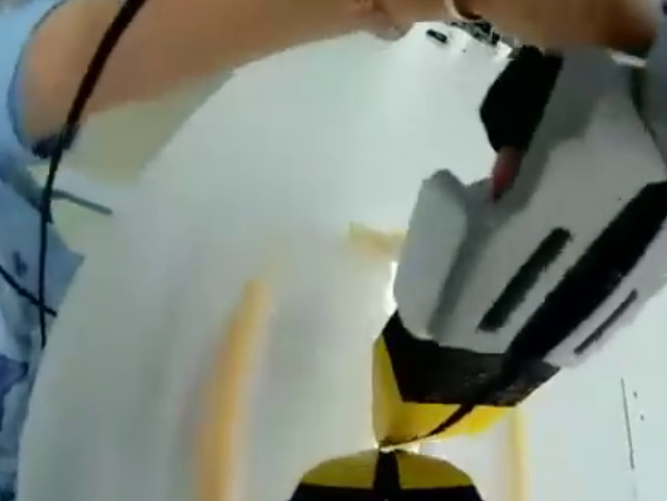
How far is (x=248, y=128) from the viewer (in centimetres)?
34.2

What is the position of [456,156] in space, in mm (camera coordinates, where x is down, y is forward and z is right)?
(-134, 426, 162)

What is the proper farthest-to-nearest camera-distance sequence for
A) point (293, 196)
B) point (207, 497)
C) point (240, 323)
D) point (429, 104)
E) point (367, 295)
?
point (429, 104) → point (293, 196) → point (367, 295) → point (240, 323) → point (207, 497)

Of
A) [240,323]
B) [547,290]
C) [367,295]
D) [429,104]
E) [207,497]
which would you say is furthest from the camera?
[429,104]

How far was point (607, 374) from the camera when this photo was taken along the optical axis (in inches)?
10.69

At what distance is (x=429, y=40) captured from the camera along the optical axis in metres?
0.884

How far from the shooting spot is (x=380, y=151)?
1.226ft

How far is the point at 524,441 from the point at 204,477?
23.9 centimetres

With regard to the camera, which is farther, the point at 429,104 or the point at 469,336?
the point at 429,104

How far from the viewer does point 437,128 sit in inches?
18.19

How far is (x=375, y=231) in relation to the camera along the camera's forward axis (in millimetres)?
293

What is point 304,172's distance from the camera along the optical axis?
1.039 feet

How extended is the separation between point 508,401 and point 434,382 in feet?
0.117

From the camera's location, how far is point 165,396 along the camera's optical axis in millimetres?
170

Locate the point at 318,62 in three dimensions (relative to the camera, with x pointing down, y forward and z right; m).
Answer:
(-0.318, 0.504, -0.037)

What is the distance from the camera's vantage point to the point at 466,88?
2.141 ft

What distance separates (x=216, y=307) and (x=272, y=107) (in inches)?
10.50

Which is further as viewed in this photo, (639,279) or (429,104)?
(429,104)

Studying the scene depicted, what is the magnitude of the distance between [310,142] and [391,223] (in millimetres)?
130

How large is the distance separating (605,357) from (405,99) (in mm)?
473

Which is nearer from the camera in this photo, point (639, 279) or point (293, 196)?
point (639, 279)

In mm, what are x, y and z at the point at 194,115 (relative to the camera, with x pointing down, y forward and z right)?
(-158, 339, -161)

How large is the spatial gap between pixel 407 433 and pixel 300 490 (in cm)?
3.7
